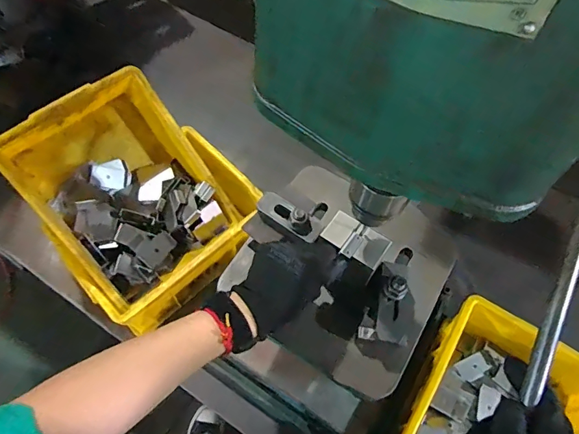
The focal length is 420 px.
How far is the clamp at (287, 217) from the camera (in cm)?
53.9
